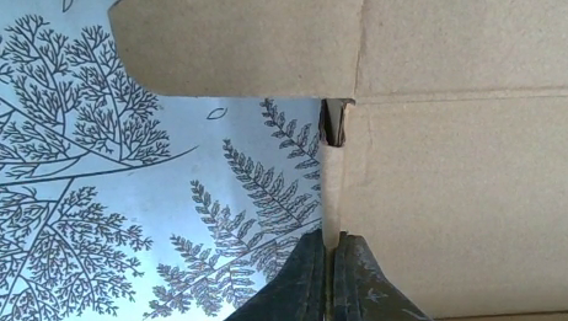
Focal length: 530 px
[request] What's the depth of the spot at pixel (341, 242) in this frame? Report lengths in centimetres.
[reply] 12.7 cm
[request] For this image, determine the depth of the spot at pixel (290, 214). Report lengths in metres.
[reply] 0.199 m
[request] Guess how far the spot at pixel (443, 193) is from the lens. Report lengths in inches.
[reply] 7.0 in
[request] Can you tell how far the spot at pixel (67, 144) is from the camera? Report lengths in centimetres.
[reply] 17.1 cm
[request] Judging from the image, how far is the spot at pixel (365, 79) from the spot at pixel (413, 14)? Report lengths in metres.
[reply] 0.015 m
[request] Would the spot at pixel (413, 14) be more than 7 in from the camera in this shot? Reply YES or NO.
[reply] NO
